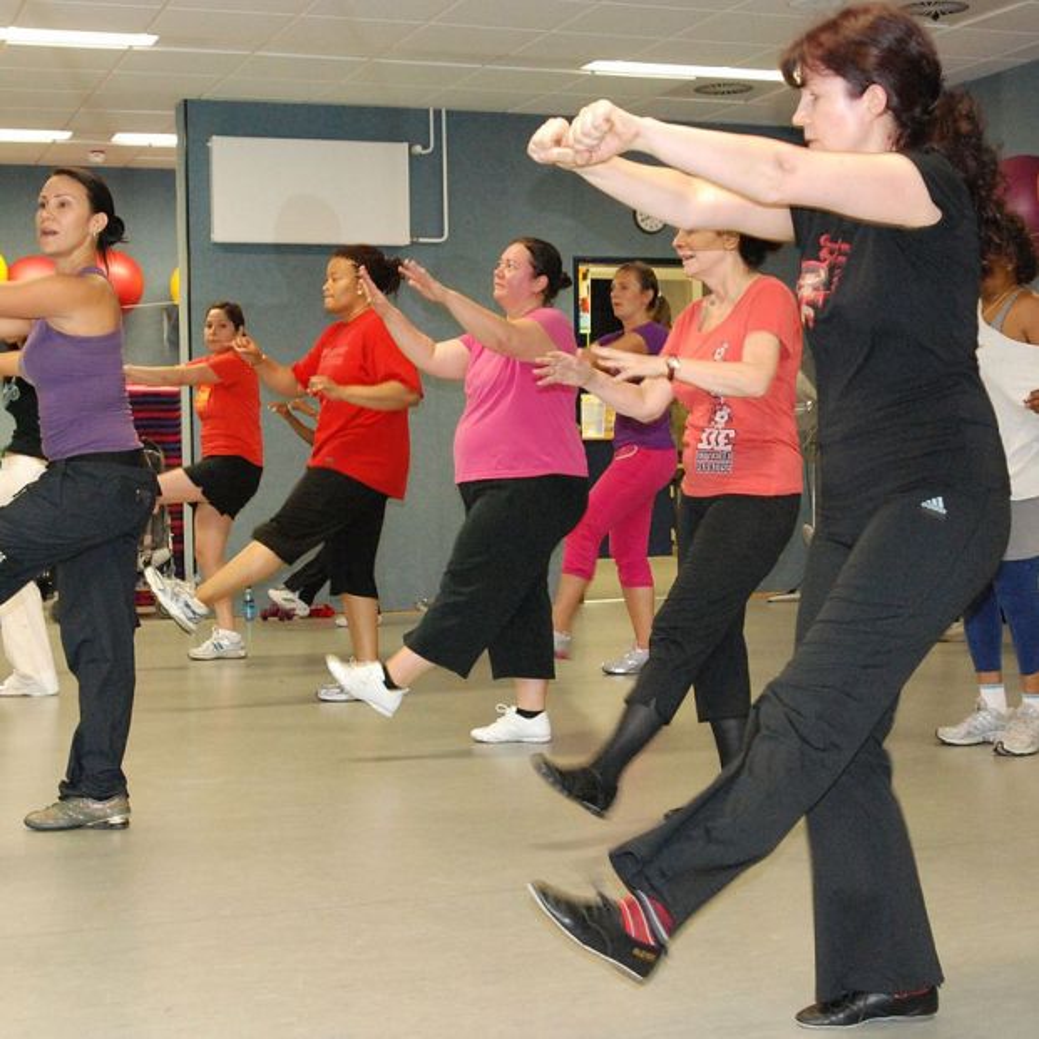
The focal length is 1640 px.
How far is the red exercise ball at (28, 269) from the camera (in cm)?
1110.5
